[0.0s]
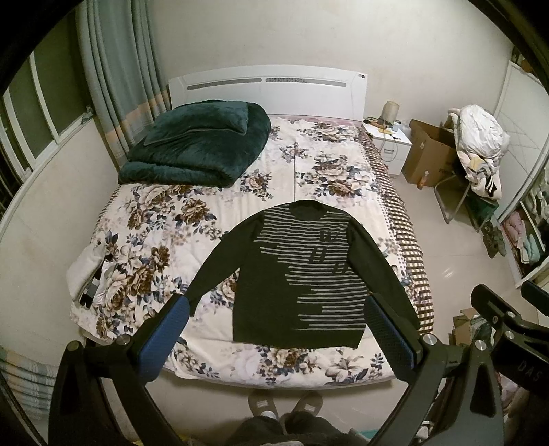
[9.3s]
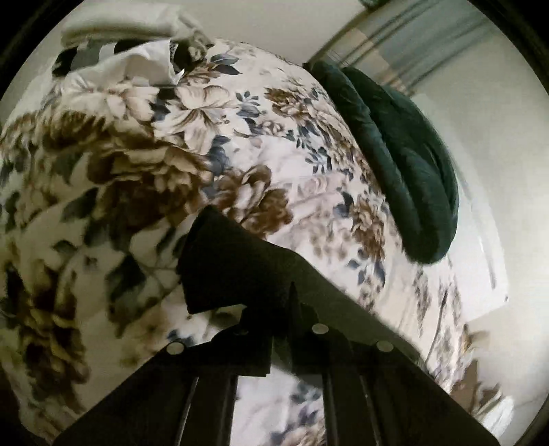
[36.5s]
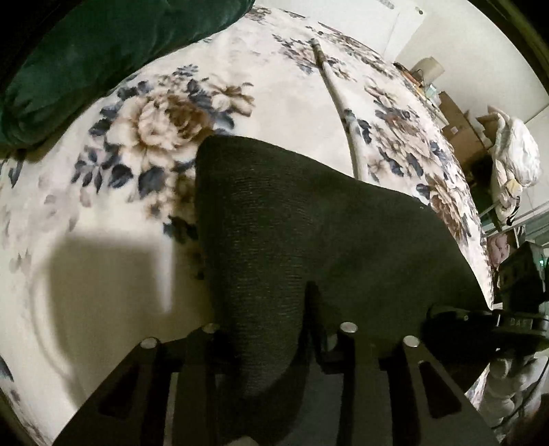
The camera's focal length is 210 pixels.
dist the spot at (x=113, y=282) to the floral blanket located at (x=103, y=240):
29 millimeters
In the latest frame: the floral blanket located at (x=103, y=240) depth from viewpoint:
104 millimeters
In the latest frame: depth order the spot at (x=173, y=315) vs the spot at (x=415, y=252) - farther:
the spot at (x=415, y=252)
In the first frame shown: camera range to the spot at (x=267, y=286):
732 millimeters
